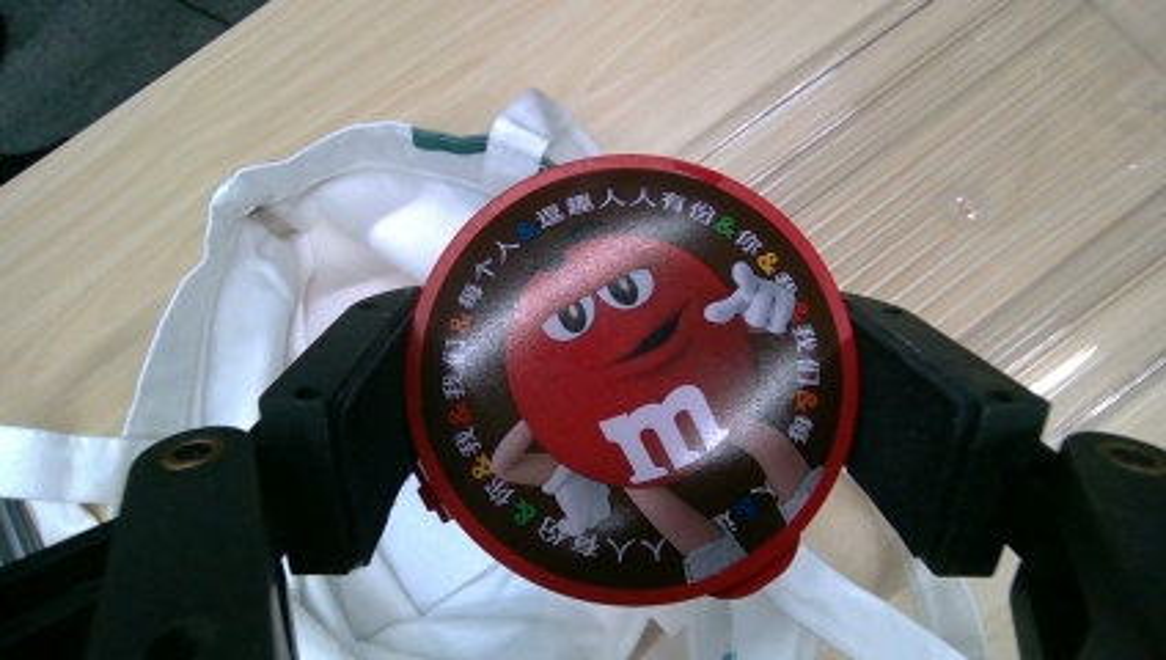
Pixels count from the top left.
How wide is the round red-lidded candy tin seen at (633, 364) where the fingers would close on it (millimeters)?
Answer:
65 mm.
